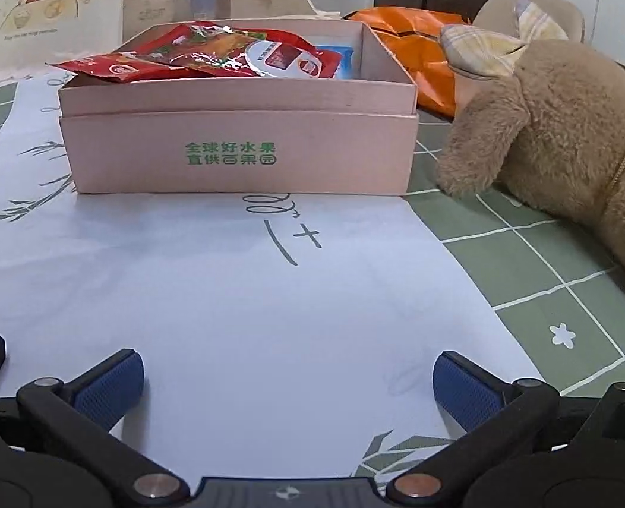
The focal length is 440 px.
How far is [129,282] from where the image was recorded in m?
0.186

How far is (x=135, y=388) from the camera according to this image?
0.130 meters

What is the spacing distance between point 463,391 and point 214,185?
178 mm

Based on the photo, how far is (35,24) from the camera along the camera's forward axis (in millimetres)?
500

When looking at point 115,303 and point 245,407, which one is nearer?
point 245,407

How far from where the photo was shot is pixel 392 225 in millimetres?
228

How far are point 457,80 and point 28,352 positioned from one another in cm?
34.6

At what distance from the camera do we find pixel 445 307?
0.183 meters

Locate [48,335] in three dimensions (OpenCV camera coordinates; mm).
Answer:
(-110, 34, 159)

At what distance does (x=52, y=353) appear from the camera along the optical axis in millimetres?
152

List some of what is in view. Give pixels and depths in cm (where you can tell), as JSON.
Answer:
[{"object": "blue packet", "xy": [346, 62]}, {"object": "orange bag", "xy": [407, 40], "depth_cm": 36.3}, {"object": "pink cardboard box", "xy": [240, 147], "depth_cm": 22.8}, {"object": "brown plush dog", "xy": [591, 171], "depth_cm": 19.1}]

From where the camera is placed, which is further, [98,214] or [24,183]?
[24,183]

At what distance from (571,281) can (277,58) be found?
21.9 centimetres

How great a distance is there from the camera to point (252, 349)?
6.40 inches

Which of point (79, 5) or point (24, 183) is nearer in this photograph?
point (24, 183)

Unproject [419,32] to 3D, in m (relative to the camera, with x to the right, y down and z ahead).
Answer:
(0.099, -0.198, 0.355)

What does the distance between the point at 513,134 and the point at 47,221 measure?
0.262 m

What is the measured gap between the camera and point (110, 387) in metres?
0.105
